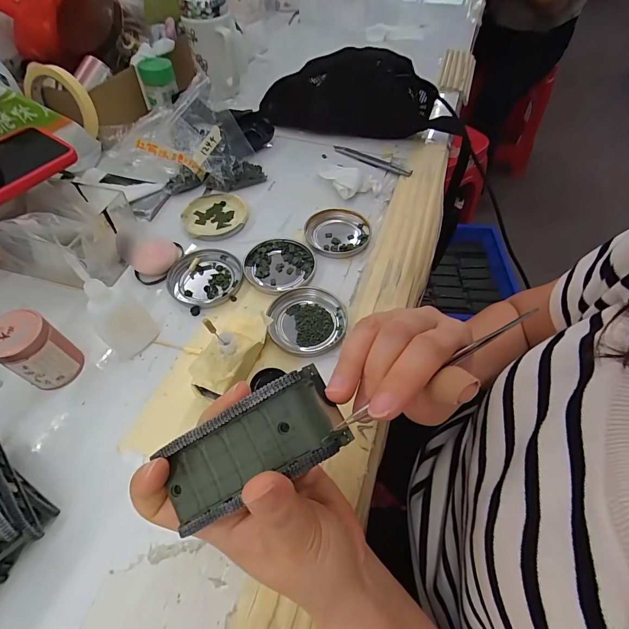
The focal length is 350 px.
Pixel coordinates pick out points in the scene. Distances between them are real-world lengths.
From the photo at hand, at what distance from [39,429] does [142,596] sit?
0.159m

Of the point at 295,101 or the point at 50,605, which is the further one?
the point at 295,101

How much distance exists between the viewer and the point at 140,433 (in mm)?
294

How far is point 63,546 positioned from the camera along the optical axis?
0.822 feet

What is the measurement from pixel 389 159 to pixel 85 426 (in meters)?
0.502

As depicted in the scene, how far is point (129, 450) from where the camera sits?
286mm

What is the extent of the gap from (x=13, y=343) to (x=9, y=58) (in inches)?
21.64

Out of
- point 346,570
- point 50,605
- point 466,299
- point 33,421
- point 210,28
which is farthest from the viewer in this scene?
point 466,299

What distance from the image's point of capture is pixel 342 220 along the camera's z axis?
0.451 m

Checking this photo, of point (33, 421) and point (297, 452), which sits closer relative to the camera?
point (297, 452)

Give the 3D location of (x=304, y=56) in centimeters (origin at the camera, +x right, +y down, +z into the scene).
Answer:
(-2.5, -69.1, 94.8)

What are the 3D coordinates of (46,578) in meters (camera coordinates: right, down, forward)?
(-0.182, 0.179, 0.240)

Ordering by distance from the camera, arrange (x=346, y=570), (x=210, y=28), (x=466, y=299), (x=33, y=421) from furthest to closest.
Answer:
(x=466, y=299), (x=210, y=28), (x=33, y=421), (x=346, y=570)

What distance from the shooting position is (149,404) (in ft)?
1.014

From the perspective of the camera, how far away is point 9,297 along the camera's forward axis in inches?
15.27

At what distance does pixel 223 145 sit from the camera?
1.529 feet

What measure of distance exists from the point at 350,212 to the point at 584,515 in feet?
1.200

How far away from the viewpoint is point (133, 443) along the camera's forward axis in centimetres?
28.9

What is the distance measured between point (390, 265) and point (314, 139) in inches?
11.64

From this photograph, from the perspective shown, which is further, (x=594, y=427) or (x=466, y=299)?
(x=466, y=299)

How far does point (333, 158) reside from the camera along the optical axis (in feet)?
1.731

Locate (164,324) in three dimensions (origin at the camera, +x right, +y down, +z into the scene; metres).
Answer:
(-0.152, 0.010, 0.358)

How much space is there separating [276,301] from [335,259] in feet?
0.296
